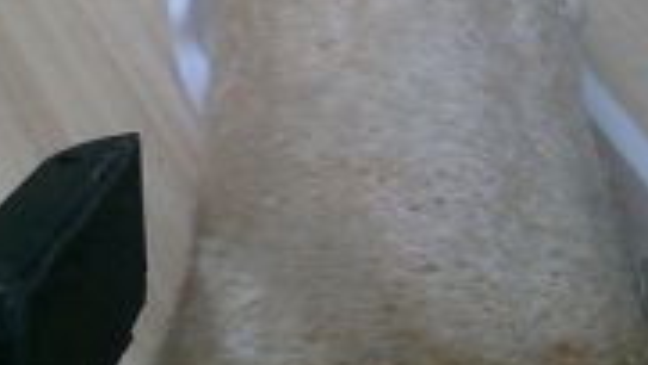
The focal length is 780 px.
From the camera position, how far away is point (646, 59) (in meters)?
0.170

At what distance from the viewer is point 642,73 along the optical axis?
0.168 meters

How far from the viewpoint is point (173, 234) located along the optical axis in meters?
0.148

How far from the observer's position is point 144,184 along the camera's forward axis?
15.4 cm

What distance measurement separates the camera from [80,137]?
157mm

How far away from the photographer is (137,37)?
16.6cm

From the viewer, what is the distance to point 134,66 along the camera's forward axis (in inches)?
6.42
